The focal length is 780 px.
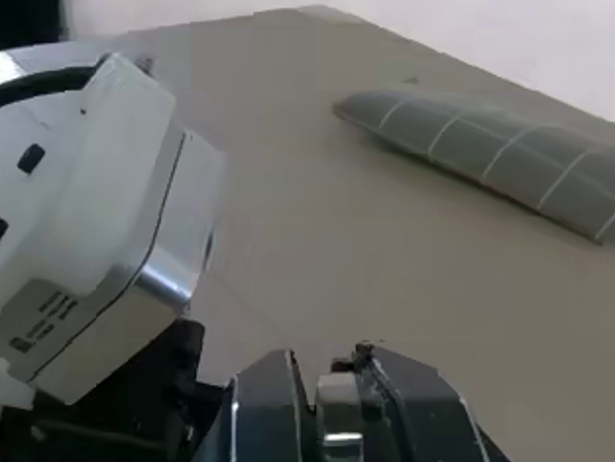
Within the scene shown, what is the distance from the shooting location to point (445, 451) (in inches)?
2.74

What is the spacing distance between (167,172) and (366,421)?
67mm

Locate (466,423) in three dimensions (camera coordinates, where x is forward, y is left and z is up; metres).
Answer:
(0.074, -0.015, -0.018)

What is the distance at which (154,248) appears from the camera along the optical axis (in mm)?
118

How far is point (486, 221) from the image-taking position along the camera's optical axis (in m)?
0.47

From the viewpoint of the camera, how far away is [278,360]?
87 mm

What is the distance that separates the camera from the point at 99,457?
144 mm

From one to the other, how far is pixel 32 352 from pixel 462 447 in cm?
8.0

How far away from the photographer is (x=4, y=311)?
118 millimetres

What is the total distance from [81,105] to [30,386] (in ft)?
0.16

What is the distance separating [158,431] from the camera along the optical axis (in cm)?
14.7

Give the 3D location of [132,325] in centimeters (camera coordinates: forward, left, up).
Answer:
(12.1, 2.8, -1.5)

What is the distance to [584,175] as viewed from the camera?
0.48 meters

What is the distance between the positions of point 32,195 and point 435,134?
0.42 m

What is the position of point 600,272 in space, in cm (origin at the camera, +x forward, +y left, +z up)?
(43.5, -15.8, -2.3)

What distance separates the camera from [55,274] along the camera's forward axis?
0.11 m
